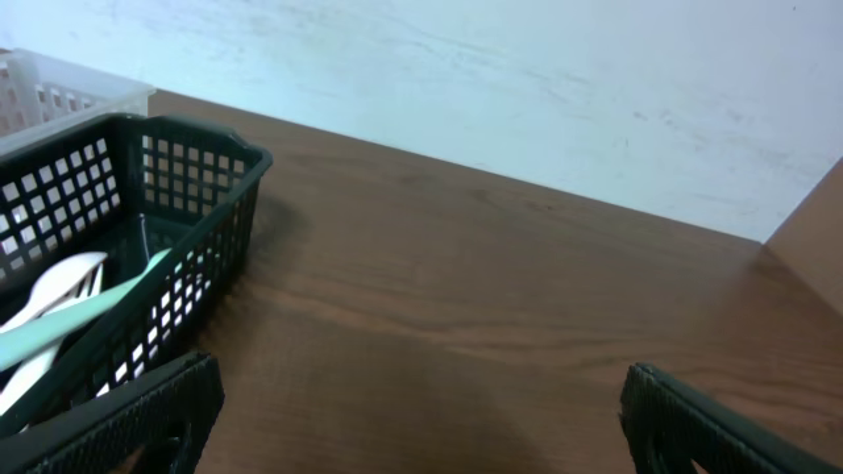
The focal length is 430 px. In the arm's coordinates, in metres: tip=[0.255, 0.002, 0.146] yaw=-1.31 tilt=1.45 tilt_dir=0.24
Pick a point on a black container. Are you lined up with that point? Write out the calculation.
Black container: at (133, 186)
Going straight down, the gripper lands: below the picture
Offset right in the picture ≈ -0.213 m
Offset up in the picture ≈ 0.243 m
Picture right, in the arm's axes = (cos(yaw), sin(yaw)) = (cos(-1.31), sin(-1.31)) = (0.258, -0.966)
Picture up, in the arm's axes = (-sin(yaw), cos(yaw)) = (0.966, 0.258)
Move = offset right × picture right + offset up × picture up = -0.213 × (0.258, -0.966) + 0.243 × (0.966, 0.258) = (0.180, 0.268) m
Target = tip + move = (0.255, 0.002) + (0.180, 0.268) = (0.435, 0.270) m
Length of the move = √(0.180² + 0.268²) = 0.323 m
Lined up (within 0.02 m)? 0.323 ≥ 0.02, so no
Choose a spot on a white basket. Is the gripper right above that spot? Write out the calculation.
White basket: at (57, 92)
Going straight down, the gripper lands: below the picture
Offset right in the picture ≈ -0.302 m
Offset up in the picture ≈ 0.303 m
Picture right, in the arm's axes = (cos(yaw), sin(yaw)) = (cos(-1.31), sin(-1.31)) = (0.258, -0.966)
Picture up, in the arm's axes = (-sin(yaw), cos(yaw)) = (0.966, 0.258)
Move = offset right × picture right + offset up × picture up = -0.302 × (0.258, -0.966) + 0.303 × (0.966, 0.258) = (0.215, 0.370) m
Target = tip + move = (0.255, 0.002) + (0.215, 0.370) = (0.470, 0.372) m
Length of the move = √(0.215² + 0.370²) = 0.428 m
Lined up (within 0.02 m)? 0.428 ≥ 0.02, so no
